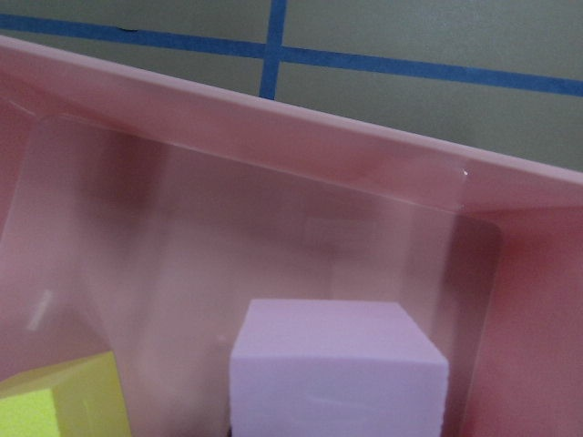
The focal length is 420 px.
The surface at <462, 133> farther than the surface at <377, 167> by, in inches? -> 2.2 inches.
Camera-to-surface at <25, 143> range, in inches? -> 10.4 inches.
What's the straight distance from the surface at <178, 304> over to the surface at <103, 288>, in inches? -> 1.9 inches.
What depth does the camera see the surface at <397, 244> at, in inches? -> 10.1 inches.
